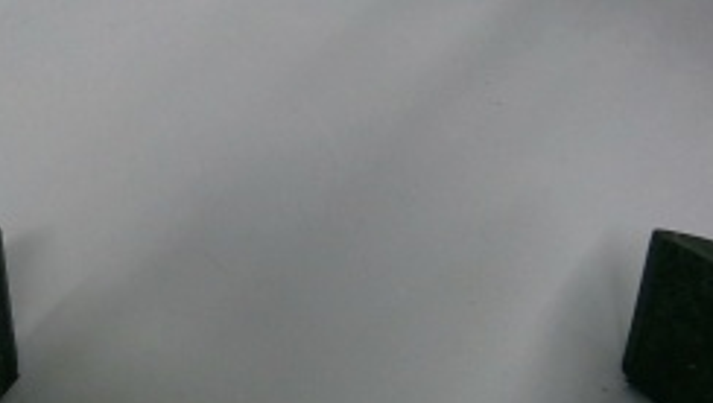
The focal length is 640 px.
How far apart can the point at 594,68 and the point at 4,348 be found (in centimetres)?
14.7

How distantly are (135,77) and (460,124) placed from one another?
0.079 meters

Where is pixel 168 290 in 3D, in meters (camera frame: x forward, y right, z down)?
(0.128, -0.039, 0.019)

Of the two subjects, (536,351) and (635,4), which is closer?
(536,351)

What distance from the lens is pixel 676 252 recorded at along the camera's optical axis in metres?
0.098

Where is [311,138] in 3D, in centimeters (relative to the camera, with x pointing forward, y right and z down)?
(14.8, -1.1, -1.5)

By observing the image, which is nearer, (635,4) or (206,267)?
(206,267)

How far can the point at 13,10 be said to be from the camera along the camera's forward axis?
0.153m

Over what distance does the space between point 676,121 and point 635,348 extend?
0.230ft

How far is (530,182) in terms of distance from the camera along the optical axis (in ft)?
0.495

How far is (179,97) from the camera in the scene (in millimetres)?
148

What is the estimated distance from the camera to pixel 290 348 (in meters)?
0.127

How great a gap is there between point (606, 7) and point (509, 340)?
0.096m

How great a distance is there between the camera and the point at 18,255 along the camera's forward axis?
0.413ft

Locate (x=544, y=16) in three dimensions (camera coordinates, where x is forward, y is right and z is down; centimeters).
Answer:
(17.3, 4.8, -4.8)

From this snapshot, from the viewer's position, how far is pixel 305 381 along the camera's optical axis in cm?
12.4

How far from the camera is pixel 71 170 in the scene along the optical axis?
0.446ft

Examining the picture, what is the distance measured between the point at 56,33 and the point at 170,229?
63mm

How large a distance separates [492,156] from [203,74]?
2.81 inches

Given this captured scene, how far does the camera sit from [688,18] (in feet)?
0.590
